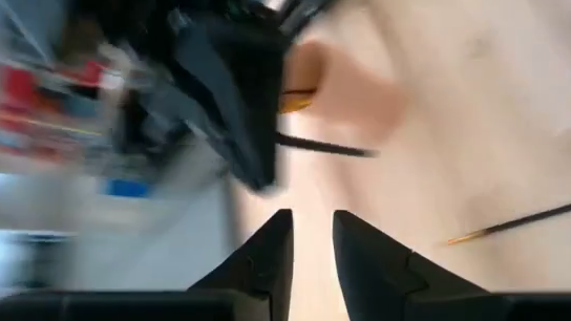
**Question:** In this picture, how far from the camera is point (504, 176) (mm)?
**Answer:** roughly 302mm

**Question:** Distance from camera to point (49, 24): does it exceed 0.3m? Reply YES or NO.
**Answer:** NO

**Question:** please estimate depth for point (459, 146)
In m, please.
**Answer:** roughly 0.339m

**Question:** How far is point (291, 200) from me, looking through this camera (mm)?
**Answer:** roughly 540mm

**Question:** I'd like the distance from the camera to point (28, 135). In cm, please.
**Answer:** roughly 276.4cm

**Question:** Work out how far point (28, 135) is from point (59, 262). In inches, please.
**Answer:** roughly 92.2in

